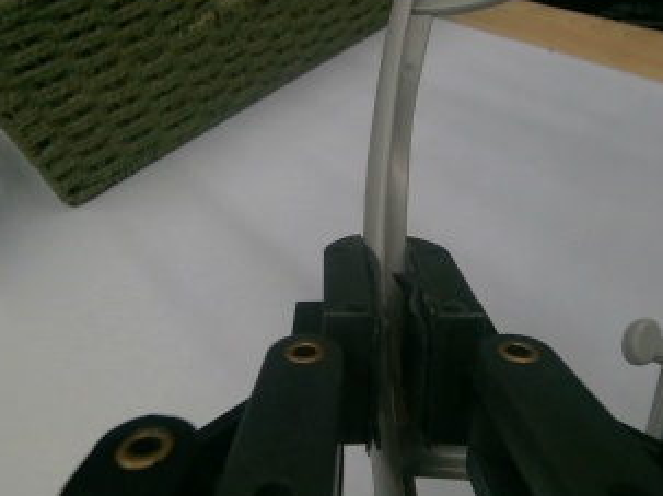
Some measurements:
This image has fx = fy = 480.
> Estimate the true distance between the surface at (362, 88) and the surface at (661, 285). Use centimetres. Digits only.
23.5
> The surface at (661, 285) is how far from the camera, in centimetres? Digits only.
20.4
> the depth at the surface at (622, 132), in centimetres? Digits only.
27.2
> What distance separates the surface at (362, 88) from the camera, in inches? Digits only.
13.9
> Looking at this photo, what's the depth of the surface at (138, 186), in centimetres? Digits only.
32.1
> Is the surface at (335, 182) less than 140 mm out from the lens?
No.
